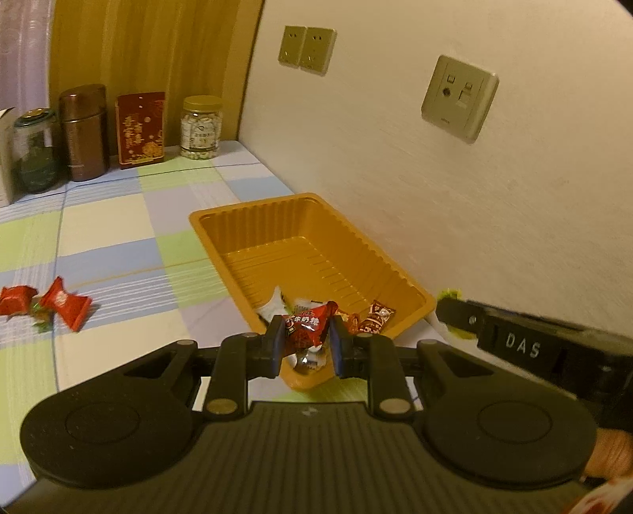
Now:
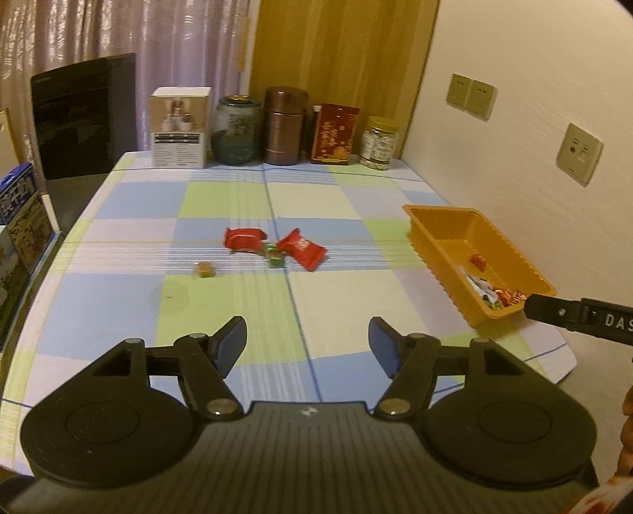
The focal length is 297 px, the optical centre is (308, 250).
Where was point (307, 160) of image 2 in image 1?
[117, 166]
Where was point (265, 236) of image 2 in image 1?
[36, 291]
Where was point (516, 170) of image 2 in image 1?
[365, 132]
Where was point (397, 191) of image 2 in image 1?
[218, 184]
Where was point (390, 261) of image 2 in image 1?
[178, 296]
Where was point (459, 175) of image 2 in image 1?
[297, 150]
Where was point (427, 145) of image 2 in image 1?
[262, 119]
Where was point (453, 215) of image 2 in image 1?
[276, 208]
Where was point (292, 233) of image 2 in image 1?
[53, 285]
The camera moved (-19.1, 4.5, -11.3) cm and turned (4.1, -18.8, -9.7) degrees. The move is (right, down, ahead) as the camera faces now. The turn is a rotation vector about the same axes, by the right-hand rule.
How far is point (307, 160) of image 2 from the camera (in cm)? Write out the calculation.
Same point in image 1: (117, 166)
Lens distortion: too large to triangulate
Depth by eye ≈ 78.0 cm
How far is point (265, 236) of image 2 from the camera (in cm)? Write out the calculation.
Same point in image 1: (36, 291)
Lens distortion: too large to triangulate
Depth by eye ≈ 46.9 cm
